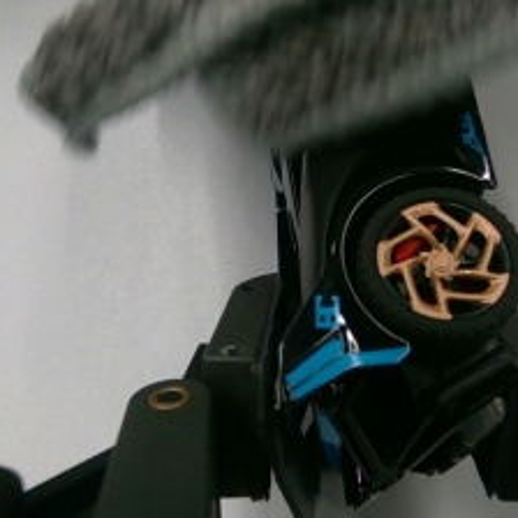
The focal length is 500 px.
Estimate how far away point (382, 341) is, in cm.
6.7
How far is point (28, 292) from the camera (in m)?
0.141
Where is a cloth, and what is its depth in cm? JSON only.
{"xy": [315, 68], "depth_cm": 8.0}
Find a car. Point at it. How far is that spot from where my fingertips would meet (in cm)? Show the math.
Where the fingertips would meet: pixel (353, 306), depth ≈ 11.2 cm
Car: pixel (405, 260), depth ≈ 6.8 cm
Ahead = object depth − fingertip depth = 6.8 − 11.2 = -4.4 cm
Right of the fingertips ≈ 0.4 cm
Down from the fingertips ≈ -0.9 cm
Straight-line distance = √(ahead² + right² + down²) = √((-4.4)² + 0.4² + (-0.9)²) = 4.5 cm
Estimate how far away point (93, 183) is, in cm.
15.7
